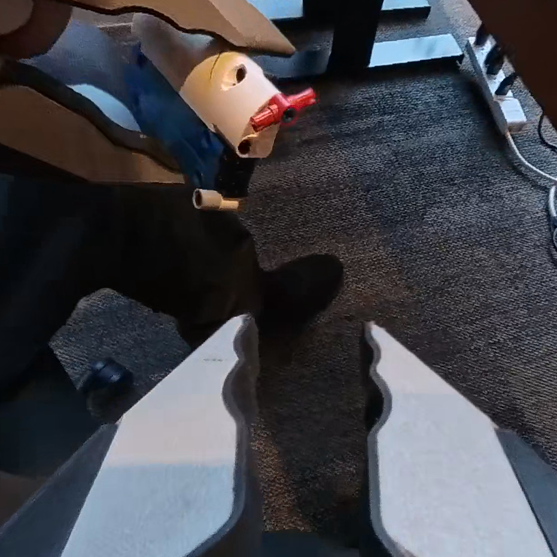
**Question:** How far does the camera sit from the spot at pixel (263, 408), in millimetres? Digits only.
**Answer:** 773

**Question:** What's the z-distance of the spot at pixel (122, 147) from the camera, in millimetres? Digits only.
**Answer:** 211

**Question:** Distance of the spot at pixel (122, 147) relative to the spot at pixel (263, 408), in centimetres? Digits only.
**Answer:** 62.4

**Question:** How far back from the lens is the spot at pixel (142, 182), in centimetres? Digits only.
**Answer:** 22.3

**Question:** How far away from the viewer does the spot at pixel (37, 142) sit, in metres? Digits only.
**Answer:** 0.204

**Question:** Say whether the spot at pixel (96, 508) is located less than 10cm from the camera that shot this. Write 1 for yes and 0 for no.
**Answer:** 1

